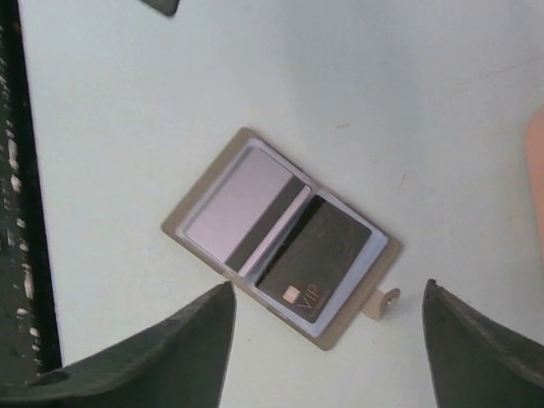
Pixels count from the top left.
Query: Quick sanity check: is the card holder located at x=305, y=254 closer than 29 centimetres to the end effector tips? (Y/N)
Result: Y
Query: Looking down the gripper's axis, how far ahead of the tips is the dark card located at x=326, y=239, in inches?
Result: 5 inches
